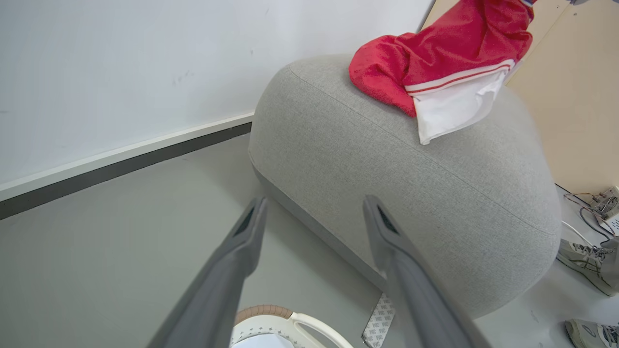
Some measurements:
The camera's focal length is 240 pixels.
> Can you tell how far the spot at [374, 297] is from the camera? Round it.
Estimated at 0.51 metres.
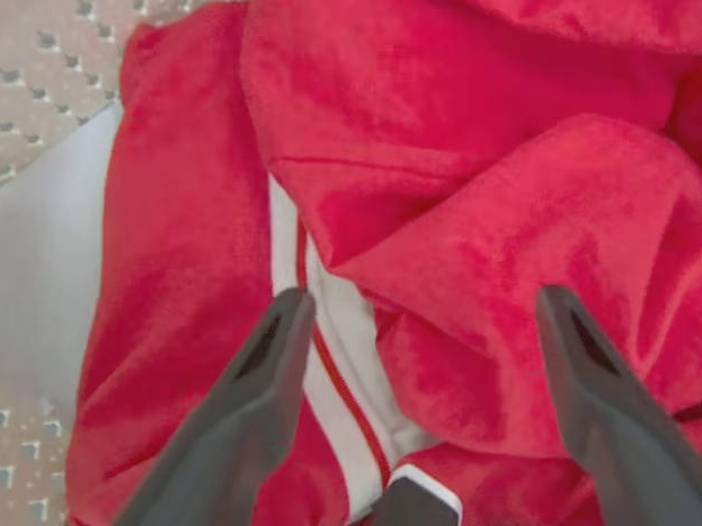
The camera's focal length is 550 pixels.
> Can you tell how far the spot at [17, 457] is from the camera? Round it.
Estimated at 0.16 metres.
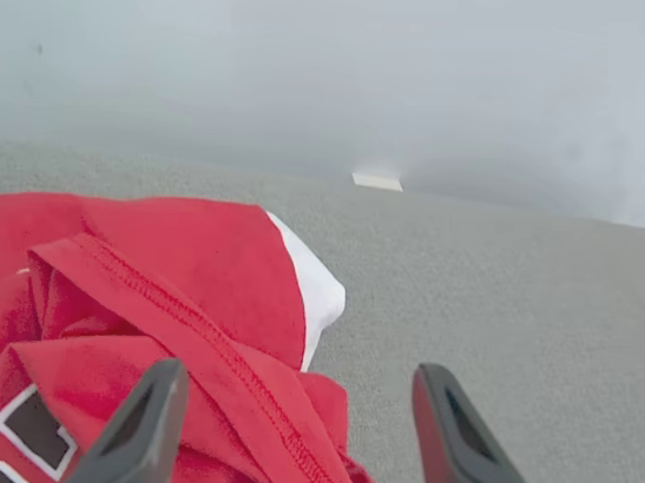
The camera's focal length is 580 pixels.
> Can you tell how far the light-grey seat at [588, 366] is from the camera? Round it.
Estimated at 0.43 metres.
